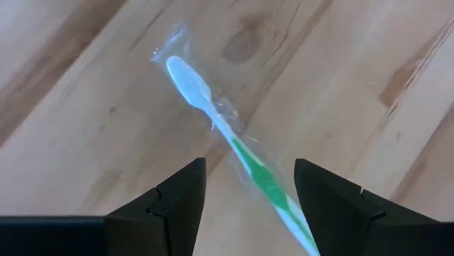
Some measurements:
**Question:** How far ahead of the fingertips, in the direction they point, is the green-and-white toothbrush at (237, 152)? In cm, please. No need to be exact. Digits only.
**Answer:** 4

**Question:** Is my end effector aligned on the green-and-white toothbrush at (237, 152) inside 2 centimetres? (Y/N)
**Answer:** Y

